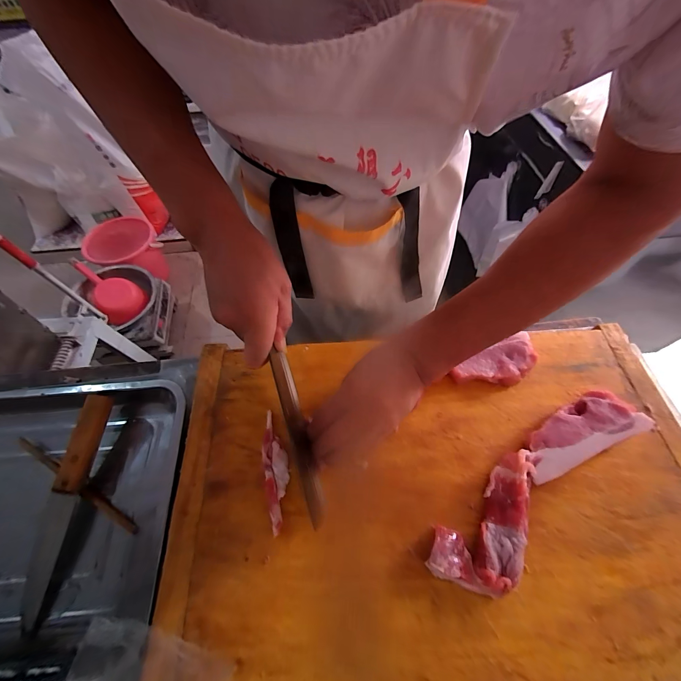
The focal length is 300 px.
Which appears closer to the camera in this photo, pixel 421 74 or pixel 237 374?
pixel 421 74

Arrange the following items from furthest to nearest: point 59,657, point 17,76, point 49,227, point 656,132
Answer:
1. point 49,227
2. point 17,76
3. point 59,657
4. point 656,132

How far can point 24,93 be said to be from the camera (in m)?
1.254

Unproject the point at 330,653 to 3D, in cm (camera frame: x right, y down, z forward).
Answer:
(-0.8, 26.7, 26.0)

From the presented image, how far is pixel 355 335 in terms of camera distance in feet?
2.057

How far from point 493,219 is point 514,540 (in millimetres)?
938

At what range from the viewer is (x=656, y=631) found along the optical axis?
10.76 inches

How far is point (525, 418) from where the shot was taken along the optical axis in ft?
1.199

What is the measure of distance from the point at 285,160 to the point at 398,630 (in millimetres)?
438

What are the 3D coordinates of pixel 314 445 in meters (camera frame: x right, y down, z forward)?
(-0.027, 0.106, 0.306)

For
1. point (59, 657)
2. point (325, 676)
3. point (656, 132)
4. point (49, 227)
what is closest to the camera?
point (656, 132)

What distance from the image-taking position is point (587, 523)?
12.30 inches

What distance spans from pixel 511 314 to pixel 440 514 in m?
0.218

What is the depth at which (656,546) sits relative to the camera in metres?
0.303

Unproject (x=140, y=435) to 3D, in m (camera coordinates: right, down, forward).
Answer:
(-0.263, 0.125, 0.400)

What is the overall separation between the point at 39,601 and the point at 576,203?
637 mm

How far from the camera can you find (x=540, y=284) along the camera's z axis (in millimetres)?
283

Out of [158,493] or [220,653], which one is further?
[158,493]

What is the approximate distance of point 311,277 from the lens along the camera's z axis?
45.2 cm

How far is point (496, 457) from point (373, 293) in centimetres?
28.9

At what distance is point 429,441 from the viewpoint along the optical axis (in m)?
0.355

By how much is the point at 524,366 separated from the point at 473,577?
0.239m
